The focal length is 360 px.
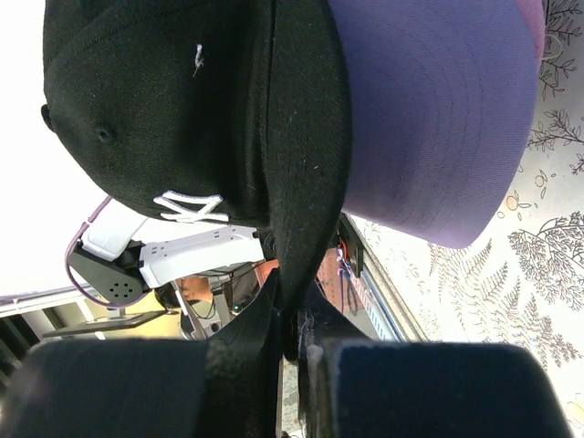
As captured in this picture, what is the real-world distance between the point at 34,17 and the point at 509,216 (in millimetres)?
816

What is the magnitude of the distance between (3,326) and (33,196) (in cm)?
230.4

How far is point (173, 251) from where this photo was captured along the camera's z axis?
0.578 meters

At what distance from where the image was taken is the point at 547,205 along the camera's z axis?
0.191 meters

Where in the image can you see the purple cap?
(428, 118)

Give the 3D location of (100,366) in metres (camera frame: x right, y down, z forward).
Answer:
(-0.018, 0.013, 0.033)

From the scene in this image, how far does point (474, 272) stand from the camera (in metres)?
0.268

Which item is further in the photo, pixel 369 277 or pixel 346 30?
pixel 369 277

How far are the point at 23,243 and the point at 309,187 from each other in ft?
3.366

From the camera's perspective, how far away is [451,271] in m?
0.303

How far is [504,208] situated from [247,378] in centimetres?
22.8

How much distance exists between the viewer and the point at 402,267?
403mm

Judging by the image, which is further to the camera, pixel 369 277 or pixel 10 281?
pixel 10 281

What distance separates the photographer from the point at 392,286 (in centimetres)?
44.8

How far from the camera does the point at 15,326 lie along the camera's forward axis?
8.348ft

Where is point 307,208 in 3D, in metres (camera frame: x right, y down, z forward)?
(0.003, -0.004, 0.100)

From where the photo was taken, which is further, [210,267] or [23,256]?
[23,256]

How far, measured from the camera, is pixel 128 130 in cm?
13.7
